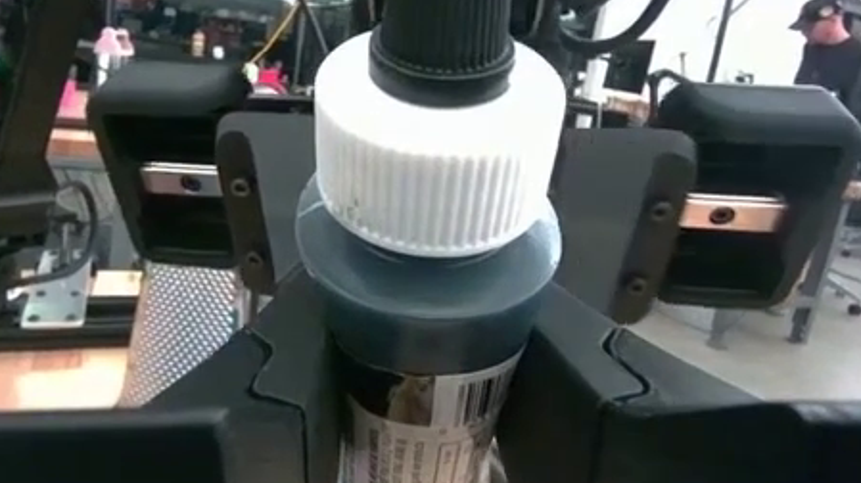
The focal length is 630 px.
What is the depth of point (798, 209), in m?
0.15
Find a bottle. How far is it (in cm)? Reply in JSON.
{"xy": [428, 223], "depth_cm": 6.2}
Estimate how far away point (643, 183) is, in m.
0.14
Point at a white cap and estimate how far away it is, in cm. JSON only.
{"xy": [432, 173], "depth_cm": 5.9}
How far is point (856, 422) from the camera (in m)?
0.04
